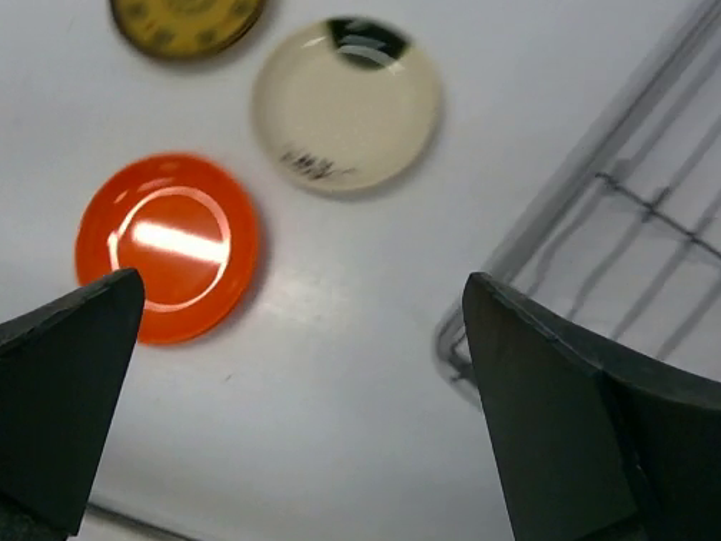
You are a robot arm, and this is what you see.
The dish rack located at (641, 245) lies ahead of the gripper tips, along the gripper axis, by 168 mm.
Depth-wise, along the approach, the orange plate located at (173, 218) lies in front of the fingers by 216 mm.
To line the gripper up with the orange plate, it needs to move 119 mm to the left.
